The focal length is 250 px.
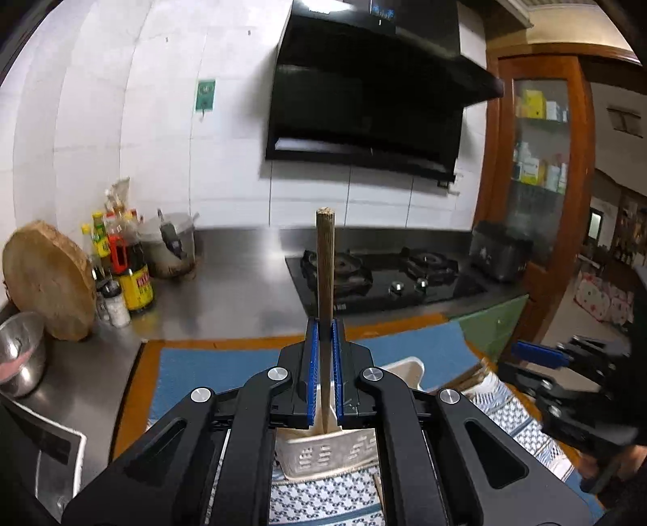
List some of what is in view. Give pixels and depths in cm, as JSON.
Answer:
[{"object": "white slotted utensil caddy", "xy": [324, 453], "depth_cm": 21.5}, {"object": "wooden chopstick", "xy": [326, 259], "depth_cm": 9.9}]

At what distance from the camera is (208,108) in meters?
0.731

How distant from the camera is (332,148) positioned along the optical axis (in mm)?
898

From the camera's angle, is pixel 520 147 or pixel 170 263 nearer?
pixel 170 263

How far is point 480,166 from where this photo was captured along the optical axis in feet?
3.878

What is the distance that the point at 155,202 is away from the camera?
0.803 m

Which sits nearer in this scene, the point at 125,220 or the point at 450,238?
the point at 125,220

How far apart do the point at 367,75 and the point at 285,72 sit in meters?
0.318

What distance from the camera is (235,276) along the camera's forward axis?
2.675ft

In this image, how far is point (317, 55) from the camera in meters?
0.635

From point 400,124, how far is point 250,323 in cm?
92.3

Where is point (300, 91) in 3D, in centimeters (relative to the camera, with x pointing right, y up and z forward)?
(-9.3, 60.6, 73.8)

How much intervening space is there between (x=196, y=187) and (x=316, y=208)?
50.1 cm

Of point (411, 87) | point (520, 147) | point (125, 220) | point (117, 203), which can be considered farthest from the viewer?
point (520, 147)

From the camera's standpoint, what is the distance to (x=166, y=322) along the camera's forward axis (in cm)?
53.6

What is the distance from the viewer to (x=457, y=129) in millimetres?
956

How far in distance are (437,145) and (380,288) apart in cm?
71.8

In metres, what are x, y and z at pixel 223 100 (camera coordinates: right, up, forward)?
(-0.387, 0.603, 0.736)
